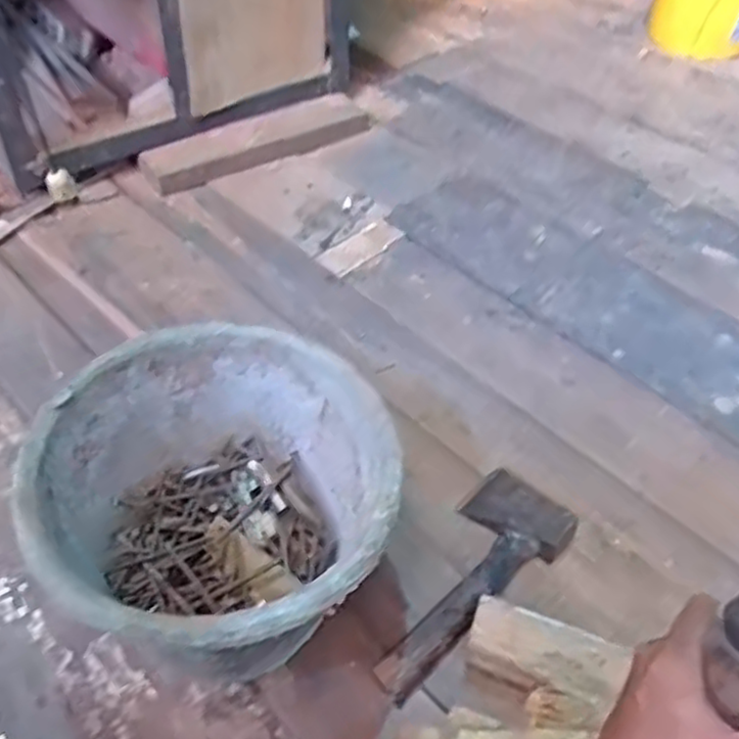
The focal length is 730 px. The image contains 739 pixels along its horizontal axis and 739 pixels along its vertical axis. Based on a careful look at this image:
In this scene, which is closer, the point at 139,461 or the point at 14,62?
the point at 139,461

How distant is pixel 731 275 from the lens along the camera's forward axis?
41.81 inches

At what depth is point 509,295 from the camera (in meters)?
0.989

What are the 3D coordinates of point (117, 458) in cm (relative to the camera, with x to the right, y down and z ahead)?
(-22.9, 8.1, 65.8)

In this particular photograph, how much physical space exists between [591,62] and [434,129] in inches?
16.26

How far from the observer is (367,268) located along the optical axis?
3.338ft

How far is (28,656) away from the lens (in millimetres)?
644

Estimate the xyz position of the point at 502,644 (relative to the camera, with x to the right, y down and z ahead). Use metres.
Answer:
(0.109, 0.226, 0.616)

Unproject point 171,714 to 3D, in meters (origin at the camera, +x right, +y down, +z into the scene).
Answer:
(-0.167, 0.291, 0.620)

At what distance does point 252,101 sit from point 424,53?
49.7cm

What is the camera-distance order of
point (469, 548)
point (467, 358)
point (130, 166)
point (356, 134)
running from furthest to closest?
1. point (356, 134)
2. point (130, 166)
3. point (467, 358)
4. point (469, 548)

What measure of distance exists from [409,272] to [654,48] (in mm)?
932

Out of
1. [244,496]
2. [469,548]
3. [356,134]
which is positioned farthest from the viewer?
[356,134]

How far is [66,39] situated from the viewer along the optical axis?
1.258m

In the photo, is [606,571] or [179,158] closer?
[606,571]

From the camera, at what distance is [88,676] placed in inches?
24.94

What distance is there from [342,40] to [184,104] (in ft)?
0.980

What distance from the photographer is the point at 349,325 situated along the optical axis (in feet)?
3.125

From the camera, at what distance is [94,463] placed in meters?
0.625

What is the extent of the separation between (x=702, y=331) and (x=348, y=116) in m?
0.669

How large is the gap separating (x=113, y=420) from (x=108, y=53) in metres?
0.905

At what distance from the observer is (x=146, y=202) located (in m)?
1.082

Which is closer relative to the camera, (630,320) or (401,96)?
(630,320)
